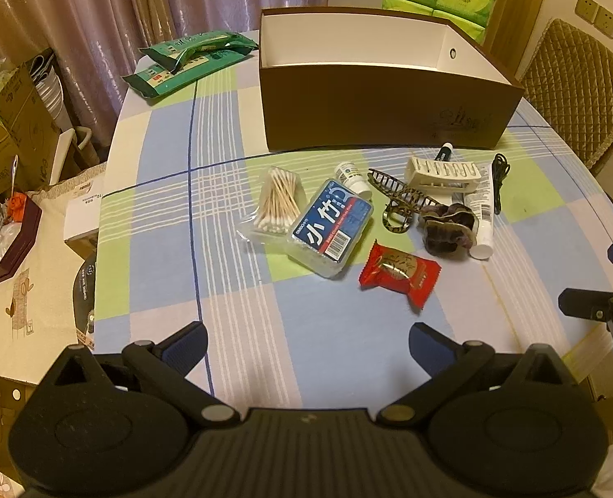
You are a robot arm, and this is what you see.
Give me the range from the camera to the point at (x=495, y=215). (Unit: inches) 12.8 inches.
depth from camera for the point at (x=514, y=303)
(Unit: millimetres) 271 millimetres.
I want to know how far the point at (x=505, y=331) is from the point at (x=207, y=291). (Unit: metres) 0.302 metres.
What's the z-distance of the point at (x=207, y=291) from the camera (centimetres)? 28.3 centimetres.
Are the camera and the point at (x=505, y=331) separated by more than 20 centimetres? Yes.
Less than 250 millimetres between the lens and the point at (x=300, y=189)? No.
